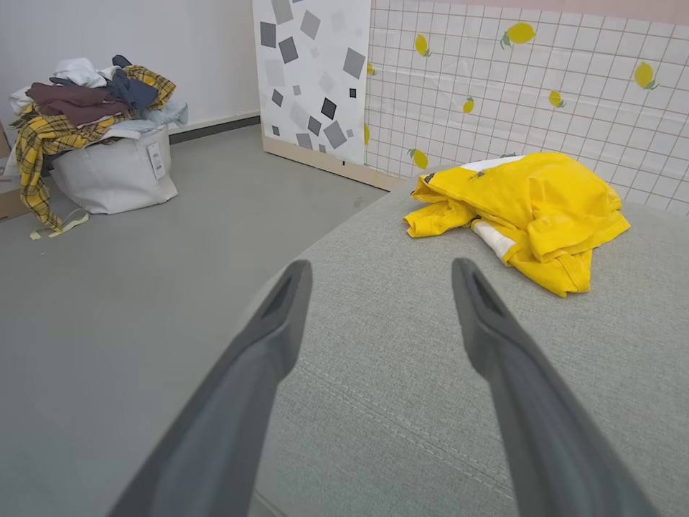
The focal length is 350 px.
garment pixel: [526, 205]
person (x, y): not in the image
